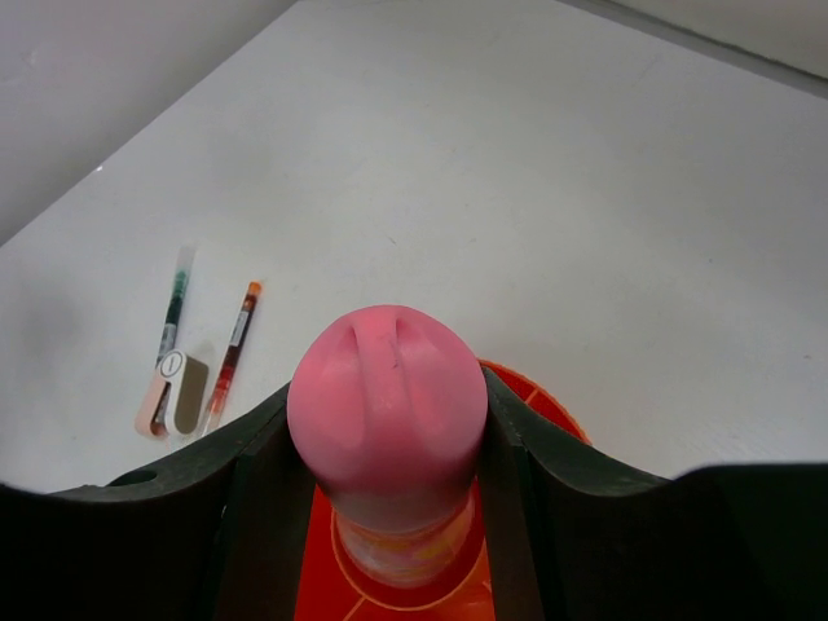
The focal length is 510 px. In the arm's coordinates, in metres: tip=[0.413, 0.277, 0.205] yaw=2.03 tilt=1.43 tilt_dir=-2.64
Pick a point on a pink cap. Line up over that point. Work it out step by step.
Pink cap: pixel (386, 397)
Going straight down, the gripper lands at: (398, 380)
Error right in the picture ~ 0.011 m (measured in the arm's xy plane; from this camera angle, the point appears left of the landing spot)
Error up in the picture ~ -0.022 m
Picture right, in the arm's axes = (cos(yaw), sin(yaw)) = (cos(2.03), sin(2.03)) = (-0.443, 0.896)
Picture up, in the arm's axes = (-sin(yaw), cos(yaw)) = (-0.896, -0.443)
Move = error right * picture right + error up * picture up = 0.011 * (-0.443, 0.896) + (-0.022) * (-0.896, -0.443) = (0.015, 0.020) m
New position = tip + move = (0.413, 0.277) + (0.015, 0.020) = (0.428, 0.297) m
Distance to move = sqrt(0.015**2 + 0.020**2) = 0.025 m
Already lined up (within 0.02 m)? 0.025 >= 0.02, so no
